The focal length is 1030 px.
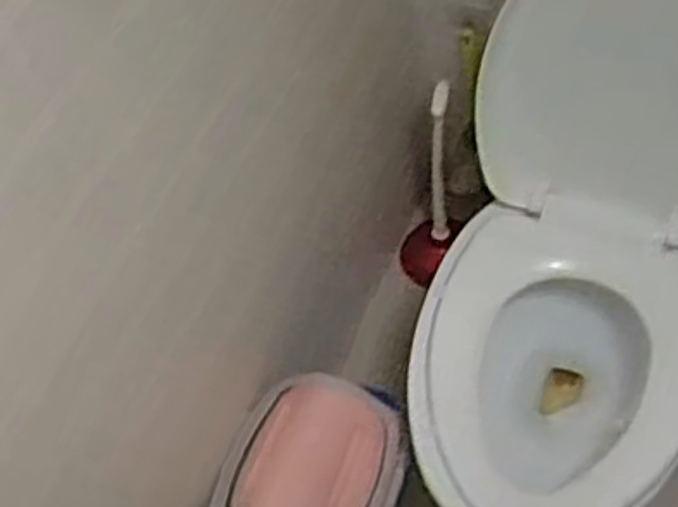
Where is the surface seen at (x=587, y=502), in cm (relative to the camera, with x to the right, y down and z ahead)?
(27.7, 27.8, 115.1)

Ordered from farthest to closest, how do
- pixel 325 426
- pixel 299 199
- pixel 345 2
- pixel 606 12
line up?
1. pixel 299 199
2. pixel 345 2
3. pixel 325 426
4. pixel 606 12

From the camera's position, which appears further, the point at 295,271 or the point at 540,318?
the point at 295,271

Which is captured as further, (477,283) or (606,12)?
(477,283)

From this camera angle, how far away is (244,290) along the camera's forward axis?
1707mm

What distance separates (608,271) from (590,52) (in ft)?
0.96

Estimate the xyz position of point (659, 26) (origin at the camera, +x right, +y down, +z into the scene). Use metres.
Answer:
(0.383, -0.271, 1.200)

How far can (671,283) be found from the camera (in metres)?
1.23

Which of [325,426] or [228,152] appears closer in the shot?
[325,426]

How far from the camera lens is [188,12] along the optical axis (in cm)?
145.0

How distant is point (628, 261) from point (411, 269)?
0.48 metres

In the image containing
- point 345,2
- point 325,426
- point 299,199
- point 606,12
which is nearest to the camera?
point 606,12

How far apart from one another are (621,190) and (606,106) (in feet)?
0.71

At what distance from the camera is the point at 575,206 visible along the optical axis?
1.32 metres

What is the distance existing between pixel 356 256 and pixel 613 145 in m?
0.48

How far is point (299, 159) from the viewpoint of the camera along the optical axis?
5.191 feet

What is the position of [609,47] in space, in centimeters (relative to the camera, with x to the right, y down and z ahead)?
(33.0, -25.1, 123.0)

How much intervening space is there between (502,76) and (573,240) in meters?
0.23

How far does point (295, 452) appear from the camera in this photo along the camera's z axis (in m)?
1.28

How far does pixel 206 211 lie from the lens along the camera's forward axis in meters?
1.59

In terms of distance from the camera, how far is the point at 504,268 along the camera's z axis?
1.32 metres

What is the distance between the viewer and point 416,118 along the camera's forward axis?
1599mm

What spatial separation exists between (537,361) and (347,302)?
0.43m
